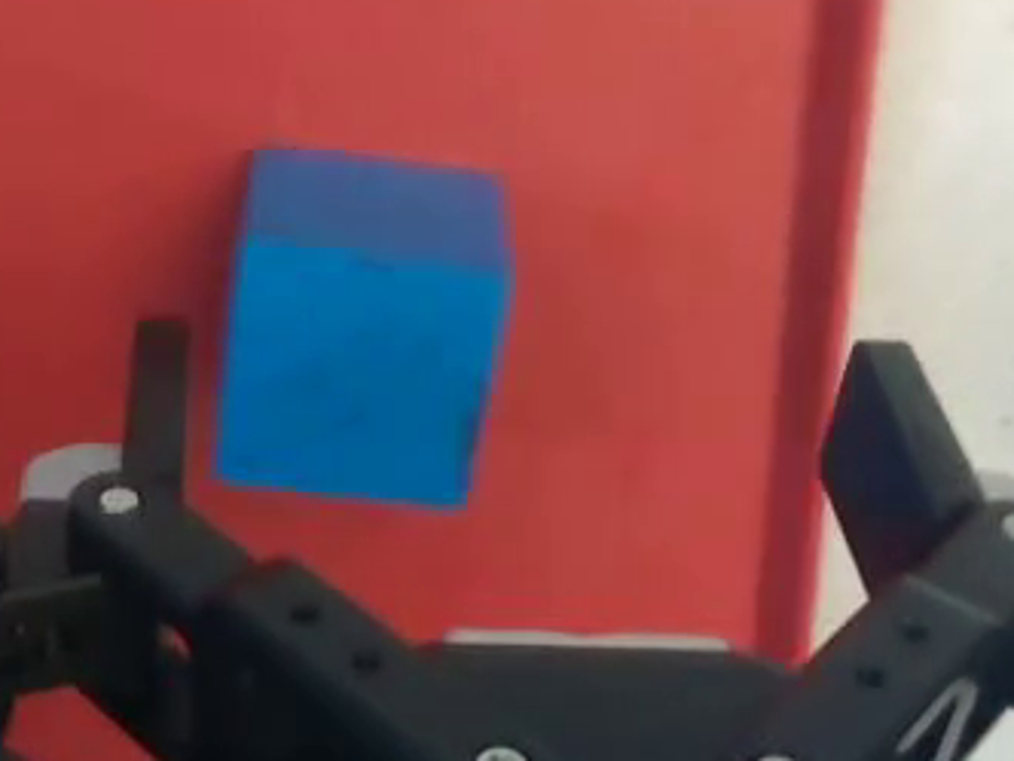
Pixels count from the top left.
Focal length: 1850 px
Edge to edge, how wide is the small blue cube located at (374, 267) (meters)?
0.045m
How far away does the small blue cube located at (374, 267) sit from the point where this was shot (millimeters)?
303mm
